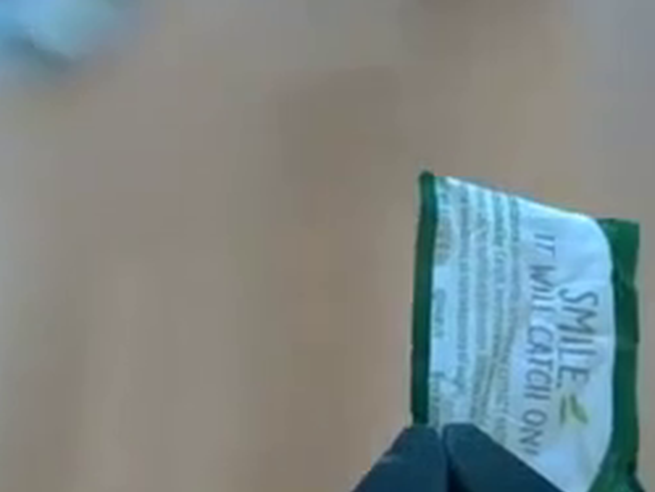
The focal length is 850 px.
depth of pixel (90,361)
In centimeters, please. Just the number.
26.3

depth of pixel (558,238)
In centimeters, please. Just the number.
12.1

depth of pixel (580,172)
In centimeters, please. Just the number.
22.2

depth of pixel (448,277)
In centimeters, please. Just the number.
11.3

